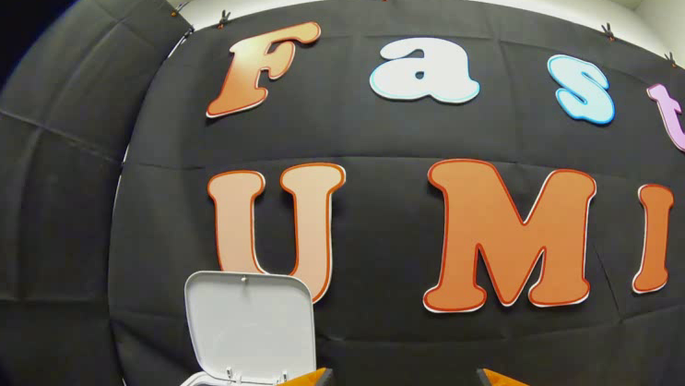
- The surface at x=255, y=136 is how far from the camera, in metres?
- 0.712 metres
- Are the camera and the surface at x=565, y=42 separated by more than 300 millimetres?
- yes
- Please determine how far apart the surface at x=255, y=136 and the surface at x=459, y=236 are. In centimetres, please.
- 54.6 centimetres
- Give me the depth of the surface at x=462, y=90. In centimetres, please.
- 62.7 centimetres
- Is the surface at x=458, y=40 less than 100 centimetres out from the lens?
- yes
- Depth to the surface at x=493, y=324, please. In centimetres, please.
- 49.5 centimetres
